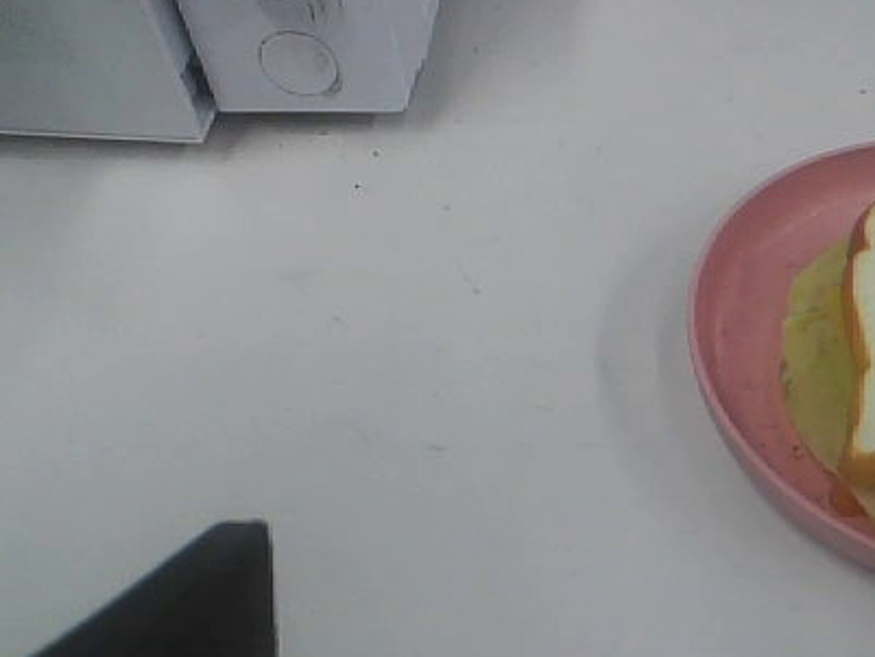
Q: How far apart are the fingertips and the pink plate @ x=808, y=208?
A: Approximately 37.5 cm
